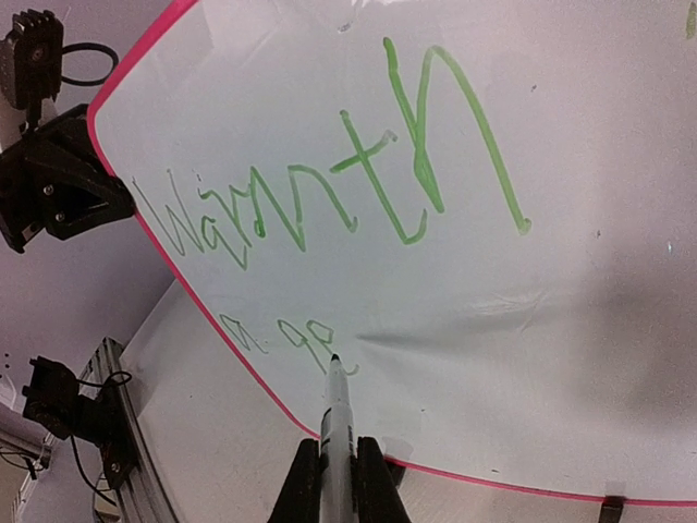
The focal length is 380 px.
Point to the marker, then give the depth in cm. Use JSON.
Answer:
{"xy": [335, 414], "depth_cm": 11.0}

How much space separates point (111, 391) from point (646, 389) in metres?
0.642

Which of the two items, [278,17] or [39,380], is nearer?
[278,17]

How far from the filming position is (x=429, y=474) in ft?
0.777

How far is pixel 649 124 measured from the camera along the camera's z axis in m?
0.062

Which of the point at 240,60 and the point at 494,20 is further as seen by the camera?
the point at 240,60

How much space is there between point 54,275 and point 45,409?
25.3cm

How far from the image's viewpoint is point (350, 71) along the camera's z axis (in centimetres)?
9.1

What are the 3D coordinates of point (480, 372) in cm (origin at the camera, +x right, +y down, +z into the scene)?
(5.7, 4.4, 14.1)

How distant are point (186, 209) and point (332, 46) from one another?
110mm

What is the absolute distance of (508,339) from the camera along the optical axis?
124 millimetres

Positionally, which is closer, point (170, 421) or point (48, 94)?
point (48, 94)

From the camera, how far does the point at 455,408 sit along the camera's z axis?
0.165m

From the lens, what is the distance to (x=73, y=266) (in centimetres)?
52.7

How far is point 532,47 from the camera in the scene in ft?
0.220

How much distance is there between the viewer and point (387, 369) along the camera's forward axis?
171mm

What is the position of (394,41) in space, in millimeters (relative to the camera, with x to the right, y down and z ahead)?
(13, -54, 81)

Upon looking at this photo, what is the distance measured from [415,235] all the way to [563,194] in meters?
0.047
